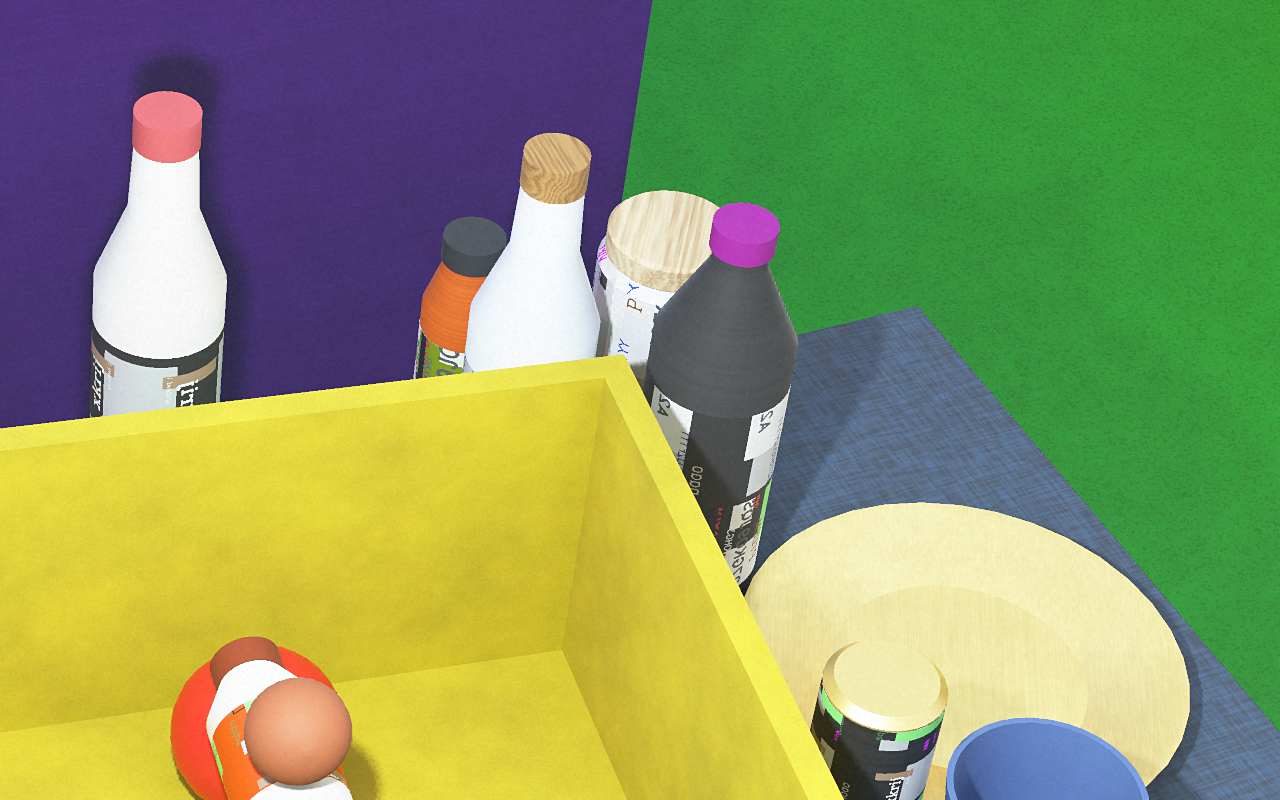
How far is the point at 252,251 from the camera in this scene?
6.700ft

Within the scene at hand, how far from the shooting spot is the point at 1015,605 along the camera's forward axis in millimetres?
1665

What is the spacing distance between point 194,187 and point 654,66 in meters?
1.79

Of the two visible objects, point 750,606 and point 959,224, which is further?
point 959,224

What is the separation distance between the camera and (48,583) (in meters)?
1.47

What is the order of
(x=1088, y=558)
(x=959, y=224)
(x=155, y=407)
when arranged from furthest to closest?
(x=959, y=224) → (x=1088, y=558) → (x=155, y=407)

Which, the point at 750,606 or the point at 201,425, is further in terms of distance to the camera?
the point at 750,606

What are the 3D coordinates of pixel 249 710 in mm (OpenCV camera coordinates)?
(-154, 123, 1357)

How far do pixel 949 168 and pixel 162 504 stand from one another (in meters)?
1.84

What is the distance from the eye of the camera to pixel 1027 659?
1.64m

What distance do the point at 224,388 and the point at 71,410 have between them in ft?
0.33

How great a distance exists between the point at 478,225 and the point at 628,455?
0.644 ft

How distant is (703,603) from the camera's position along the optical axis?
1.41 metres

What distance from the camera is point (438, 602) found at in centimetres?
155.4

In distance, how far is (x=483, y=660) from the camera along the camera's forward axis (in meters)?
1.59

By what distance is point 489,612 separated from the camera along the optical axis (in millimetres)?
1569

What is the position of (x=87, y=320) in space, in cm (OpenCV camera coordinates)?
(-32.4, -4.7, 201.5)

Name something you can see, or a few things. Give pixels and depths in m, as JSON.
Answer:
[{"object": "bottle", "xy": [726, 379], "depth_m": 1.537}, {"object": "ball", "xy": [297, 731], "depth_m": 1.341}]
